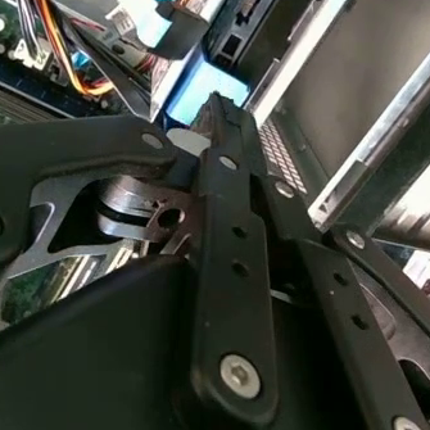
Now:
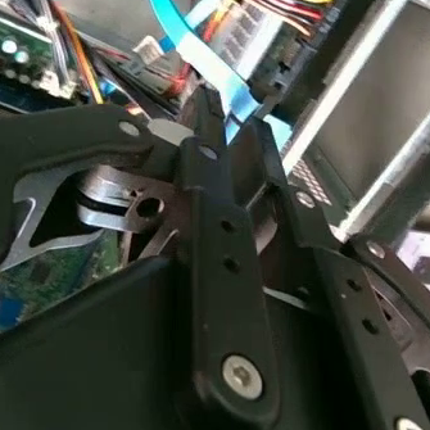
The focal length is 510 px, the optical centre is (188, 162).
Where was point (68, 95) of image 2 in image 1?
[41, 66]
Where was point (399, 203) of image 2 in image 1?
[374, 185]
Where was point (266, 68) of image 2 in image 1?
[224, 22]
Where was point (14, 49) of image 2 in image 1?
out of view
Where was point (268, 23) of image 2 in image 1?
out of view
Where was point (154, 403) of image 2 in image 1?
on the gripper
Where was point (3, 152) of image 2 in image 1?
on the gripper
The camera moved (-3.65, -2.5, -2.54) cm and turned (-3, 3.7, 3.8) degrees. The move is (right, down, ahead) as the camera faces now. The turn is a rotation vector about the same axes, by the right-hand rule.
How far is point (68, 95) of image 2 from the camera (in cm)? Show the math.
Same point in image 1: (41, 66)
Lens distortion: small
Without the rotation = (41, 66) rotated by (3, -3.7, -3.8) degrees = (-4, 47)
Shift in x = -4 - 68 = -72 px
Pixels from centre = -4 - 188 = -192 px
Depth = (focal length * move right - pixels from centre * move ahead) / shift = (510 * (-3.65) - (-192) * (-2.54)) / (-72) = (-1861.5 - 487.68) / (-72) = -2349.18 / (-72) = 32.6 cm
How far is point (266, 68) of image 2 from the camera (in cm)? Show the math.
Same point in image 1: (224, 22)
Lens distortion: small
Without the rotation = (224, 22) rotated by (3, -3.7, -3.8) degrees = (181, -8)
Shift in x = 181 - 266 = -85 px
Pixels from centre = 181 - 188 = -7 px
Depth = (focal length * move right - pixels from centre * move ahead) / shift = (510 * (-3.65) - (-7) * (-2.54)) / (-85) = (-1861.5 - 17.78) / (-85) = -1879.28 / (-85) = 22.1 cm
